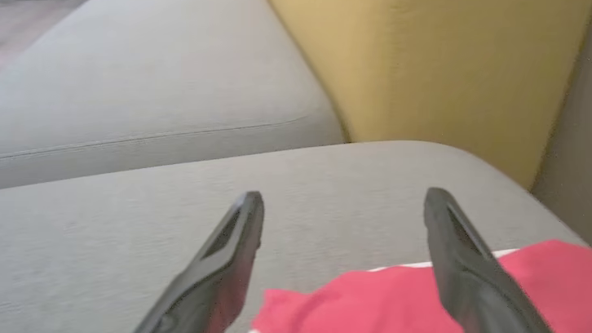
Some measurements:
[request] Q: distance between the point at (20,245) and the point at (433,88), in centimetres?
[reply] 45.3 centimetres
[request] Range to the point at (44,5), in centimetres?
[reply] 299.7 centimetres
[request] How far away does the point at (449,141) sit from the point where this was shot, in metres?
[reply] 0.549 metres
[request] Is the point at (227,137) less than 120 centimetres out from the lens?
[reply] Yep
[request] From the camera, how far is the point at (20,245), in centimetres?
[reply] 29.2 centimetres
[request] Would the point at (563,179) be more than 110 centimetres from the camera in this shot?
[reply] Nope
